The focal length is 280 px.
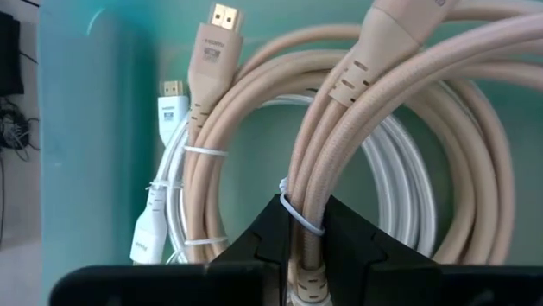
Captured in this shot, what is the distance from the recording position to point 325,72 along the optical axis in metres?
0.112

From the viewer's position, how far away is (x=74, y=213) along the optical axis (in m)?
0.142

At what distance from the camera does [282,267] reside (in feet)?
0.206

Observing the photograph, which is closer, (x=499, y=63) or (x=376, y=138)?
(x=499, y=63)

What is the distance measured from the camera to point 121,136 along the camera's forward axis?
0.160 m

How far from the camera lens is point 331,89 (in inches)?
3.36

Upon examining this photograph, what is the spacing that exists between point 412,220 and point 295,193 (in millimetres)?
56

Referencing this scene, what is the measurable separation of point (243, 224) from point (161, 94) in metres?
0.090

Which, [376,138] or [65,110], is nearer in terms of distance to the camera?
[376,138]

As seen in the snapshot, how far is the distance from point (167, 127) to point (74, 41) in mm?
57

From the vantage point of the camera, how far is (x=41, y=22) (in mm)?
122

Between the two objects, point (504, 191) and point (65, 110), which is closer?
point (504, 191)

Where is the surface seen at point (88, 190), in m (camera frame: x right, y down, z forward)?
(-0.096, 0.020, 0.147)

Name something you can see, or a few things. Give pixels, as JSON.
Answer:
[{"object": "thinner white cable", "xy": [174, 161]}, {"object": "beige coiled cable", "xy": [343, 152]}]

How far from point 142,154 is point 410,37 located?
15.4 centimetres

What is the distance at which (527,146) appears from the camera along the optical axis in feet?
0.347

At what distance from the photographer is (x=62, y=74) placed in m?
0.131

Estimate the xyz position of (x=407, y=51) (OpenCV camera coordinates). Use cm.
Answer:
(3.8, -2.8, 7.7)
